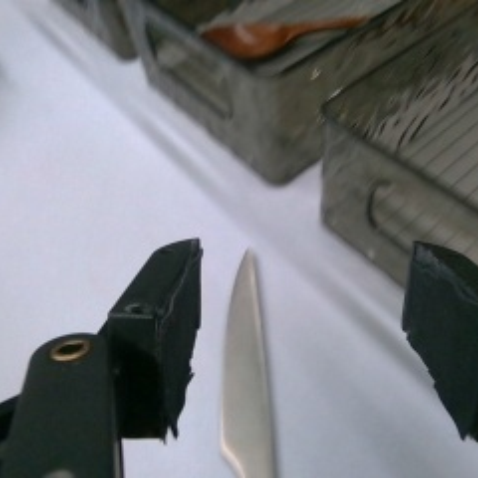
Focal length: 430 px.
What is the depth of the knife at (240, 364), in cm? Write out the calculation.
Actual size ≈ 2.1 cm
Edges: (223, 366), (268, 363)
Size in the image = √((268 − 223)² + (366 − 363)²) = 45 px
Depth = focal length × actual size / size in the image = 430 × 2.1 / 45 = 20.1 cm
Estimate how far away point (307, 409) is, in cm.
18.4
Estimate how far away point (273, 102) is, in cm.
20.4
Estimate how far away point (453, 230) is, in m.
0.16
